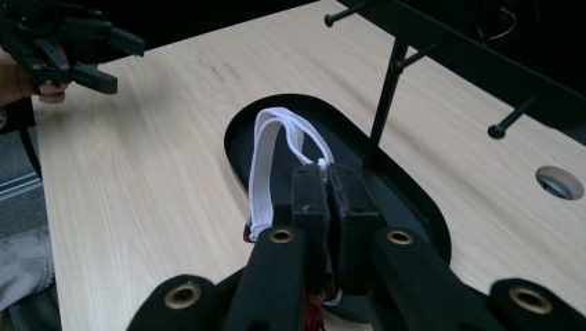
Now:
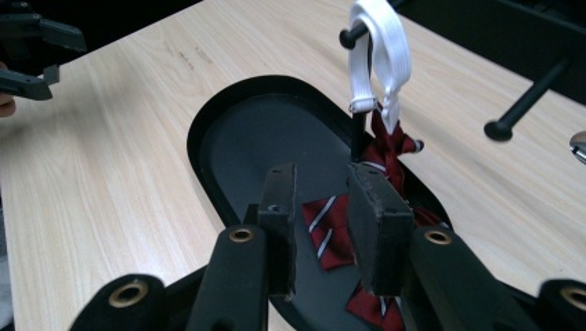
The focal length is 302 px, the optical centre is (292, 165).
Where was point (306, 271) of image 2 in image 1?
hidden
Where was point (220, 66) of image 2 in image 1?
[248, 83]
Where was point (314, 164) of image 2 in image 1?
hidden
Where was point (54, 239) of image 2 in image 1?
[93, 213]
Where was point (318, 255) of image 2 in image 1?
hidden
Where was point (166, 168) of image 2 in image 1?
[199, 162]
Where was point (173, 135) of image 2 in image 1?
[205, 135]
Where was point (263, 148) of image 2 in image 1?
[287, 153]
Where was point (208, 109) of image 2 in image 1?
[239, 117]
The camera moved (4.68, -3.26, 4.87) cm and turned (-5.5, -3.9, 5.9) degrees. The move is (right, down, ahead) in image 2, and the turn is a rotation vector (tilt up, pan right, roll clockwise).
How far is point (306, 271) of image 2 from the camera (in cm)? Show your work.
Match in image 1: hidden, so can't triangulate
Depth by eye ≈ 25.0 cm
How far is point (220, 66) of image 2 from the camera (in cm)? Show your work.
Match in image 1: (248, 83)
Lens distortion: small
Corrected for the turn = (248, 83) rotated by (5.5, 3.9, -5.9) degrees = (258, 56)
Parallax in x = 258 - 220 = 38 px
Pixels from centre = 258 - 292 = -34 px
Depth = (focal length · move right - pixels from centre · move ahead) / parallax = (302 · 4.68 - (-34) · 4.87) / 38 = (1413.36 - (-165.58)) / 38 = 1578.94 / 38 = 41.6 cm
